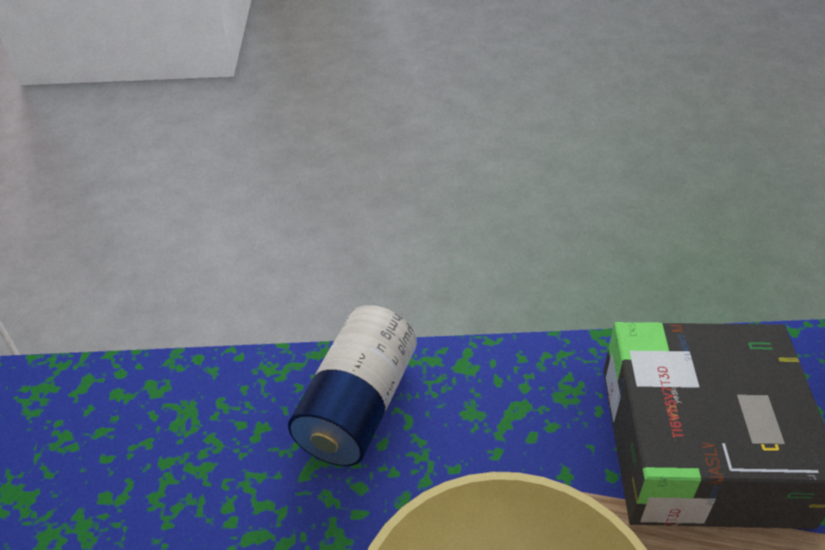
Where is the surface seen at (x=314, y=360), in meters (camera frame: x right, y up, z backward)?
(-0.045, -0.039, -0.365)

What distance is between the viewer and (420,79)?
2.101m

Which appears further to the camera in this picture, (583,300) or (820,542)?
(583,300)

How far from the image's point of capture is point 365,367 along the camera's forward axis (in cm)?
32.1

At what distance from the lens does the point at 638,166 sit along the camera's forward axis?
1.812m

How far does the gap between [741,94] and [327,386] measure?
1.972m

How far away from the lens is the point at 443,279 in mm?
1566

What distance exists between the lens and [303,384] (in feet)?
1.165

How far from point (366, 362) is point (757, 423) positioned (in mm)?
150

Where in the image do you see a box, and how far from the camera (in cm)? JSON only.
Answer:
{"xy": [715, 426], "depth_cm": 29.3}

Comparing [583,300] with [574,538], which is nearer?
[574,538]

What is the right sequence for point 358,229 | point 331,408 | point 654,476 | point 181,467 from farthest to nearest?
point 358,229 > point 181,467 > point 331,408 > point 654,476

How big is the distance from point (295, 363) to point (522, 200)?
4.646 ft

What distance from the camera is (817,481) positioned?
0.277m

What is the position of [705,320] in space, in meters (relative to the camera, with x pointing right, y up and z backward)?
(0.542, -0.085, -1.473)

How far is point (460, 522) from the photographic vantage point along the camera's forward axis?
0.286m

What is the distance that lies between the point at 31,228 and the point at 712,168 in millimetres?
1508

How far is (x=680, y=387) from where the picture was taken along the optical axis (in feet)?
1.006
